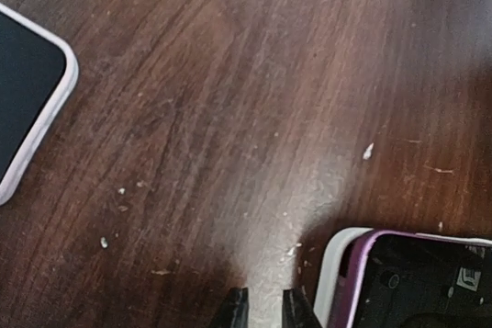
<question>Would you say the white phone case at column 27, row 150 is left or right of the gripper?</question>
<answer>left</answer>
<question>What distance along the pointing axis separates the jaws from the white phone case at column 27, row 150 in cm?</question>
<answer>2.0</answer>
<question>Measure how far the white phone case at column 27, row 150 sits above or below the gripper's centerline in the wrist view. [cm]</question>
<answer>up: 4.5</answer>
